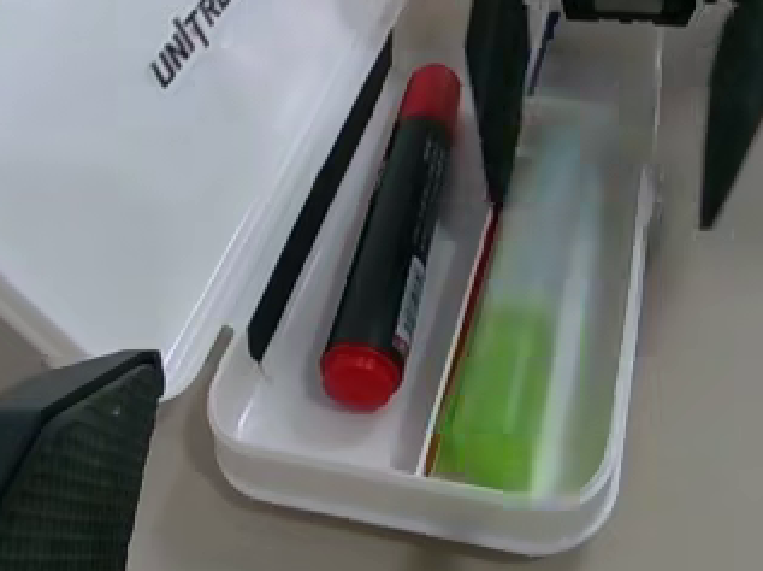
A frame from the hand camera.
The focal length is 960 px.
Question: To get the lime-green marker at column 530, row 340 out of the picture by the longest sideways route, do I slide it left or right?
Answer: left

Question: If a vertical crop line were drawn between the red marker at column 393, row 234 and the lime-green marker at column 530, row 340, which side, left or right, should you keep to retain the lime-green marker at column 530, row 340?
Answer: right

